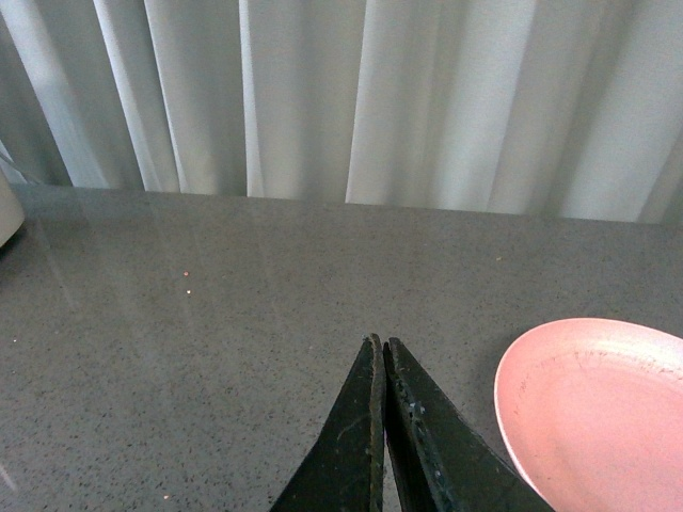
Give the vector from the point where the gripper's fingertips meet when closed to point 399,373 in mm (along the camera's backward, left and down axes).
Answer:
(18, -3, 0)

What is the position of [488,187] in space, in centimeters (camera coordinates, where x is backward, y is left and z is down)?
(-60.4, -20.9, -10.7)

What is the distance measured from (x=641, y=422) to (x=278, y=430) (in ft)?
0.93

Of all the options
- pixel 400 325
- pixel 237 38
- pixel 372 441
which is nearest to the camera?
pixel 372 441

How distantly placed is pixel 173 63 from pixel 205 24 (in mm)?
64

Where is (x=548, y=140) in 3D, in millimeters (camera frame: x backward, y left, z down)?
(-564, -276, -163)

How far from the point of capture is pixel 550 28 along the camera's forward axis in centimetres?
48.2

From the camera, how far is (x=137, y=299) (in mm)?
468

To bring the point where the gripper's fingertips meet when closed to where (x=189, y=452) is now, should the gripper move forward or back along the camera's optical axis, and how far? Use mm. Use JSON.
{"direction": "forward", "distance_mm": 211}

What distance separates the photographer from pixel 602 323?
39.3cm

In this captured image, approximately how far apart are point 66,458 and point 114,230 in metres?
0.36

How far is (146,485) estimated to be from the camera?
11.49 inches

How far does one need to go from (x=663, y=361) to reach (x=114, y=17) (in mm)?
700

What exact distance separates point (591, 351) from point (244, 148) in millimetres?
526

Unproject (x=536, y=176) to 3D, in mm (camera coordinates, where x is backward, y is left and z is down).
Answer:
(-594, -274, -120)

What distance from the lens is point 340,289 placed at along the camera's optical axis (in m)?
0.48

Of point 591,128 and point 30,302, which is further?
point 591,128

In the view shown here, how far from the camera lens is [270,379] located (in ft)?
1.22

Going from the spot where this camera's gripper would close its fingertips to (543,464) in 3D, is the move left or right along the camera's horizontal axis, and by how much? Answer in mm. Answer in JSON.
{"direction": "right", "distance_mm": 135}

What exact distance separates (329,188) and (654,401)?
47.8cm

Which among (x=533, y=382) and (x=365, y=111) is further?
(x=365, y=111)

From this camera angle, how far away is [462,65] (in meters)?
0.53

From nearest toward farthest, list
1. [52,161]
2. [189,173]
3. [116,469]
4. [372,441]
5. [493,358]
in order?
1. [372,441]
2. [116,469]
3. [493,358]
4. [189,173]
5. [52,161]

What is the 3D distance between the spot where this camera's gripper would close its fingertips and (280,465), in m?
0.24

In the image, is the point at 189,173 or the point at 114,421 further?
the point at 189,173

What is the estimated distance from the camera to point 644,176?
559 mm

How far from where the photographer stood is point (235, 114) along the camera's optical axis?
0.62 m
